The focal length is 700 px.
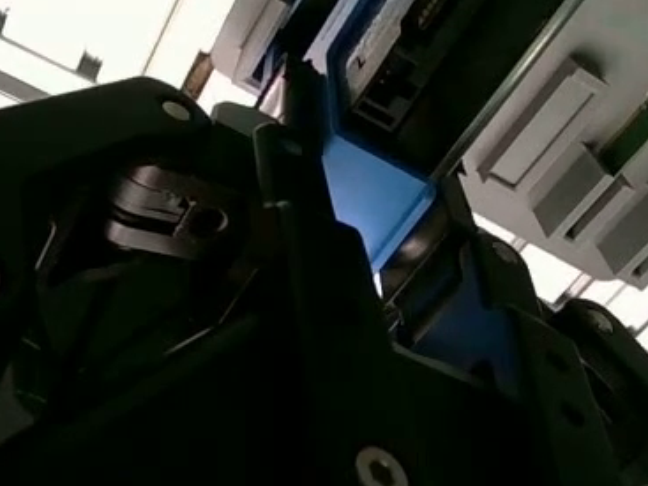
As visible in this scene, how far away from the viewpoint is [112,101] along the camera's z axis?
101mm

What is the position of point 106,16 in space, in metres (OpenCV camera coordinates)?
(-0.084, -0.087, 0.260)

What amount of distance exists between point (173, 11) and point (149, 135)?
18.0 cm

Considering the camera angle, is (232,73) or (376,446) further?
(232,73)

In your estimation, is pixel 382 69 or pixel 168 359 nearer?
pixel 168 359

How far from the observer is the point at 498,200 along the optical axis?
0.965ft

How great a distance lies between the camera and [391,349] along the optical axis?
0.08m

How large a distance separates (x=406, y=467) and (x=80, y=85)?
0.25 m

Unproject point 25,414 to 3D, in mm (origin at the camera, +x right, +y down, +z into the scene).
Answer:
(-29, 16, 67)

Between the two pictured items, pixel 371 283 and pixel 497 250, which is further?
pixel 497 250

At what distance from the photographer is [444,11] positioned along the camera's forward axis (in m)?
0.12

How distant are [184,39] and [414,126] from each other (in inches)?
6.55

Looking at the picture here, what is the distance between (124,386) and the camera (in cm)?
7.1

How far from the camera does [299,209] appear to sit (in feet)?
0.31

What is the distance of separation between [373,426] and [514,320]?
0.04 metres

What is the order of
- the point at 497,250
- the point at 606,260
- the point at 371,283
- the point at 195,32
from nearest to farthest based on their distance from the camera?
the point at 371,283, the point at 497,250, the point at 195,32, the point at 606,260

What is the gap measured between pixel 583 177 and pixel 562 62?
4.7 cm

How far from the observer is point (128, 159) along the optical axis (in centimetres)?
9.5

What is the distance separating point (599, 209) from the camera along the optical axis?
0.919 feet

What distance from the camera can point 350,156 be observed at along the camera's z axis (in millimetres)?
122

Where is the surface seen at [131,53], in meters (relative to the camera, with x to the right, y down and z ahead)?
(-0.076, -0.075, 0.269)

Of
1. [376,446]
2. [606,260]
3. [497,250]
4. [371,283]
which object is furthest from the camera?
[606,260]
